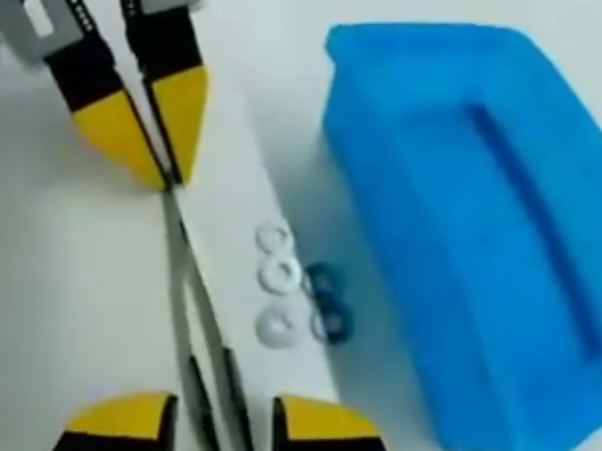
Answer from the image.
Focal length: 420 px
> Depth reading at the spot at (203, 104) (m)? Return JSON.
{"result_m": 0.148}
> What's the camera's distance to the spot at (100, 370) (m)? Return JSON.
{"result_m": 0.130}
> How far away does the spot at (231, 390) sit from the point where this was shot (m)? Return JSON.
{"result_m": 0.137}
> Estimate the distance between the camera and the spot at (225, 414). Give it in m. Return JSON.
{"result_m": 0.133}
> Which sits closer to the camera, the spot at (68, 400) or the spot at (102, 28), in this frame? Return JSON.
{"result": "spot at (68, 400)"}
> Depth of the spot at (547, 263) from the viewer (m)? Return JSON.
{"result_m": 0.182}
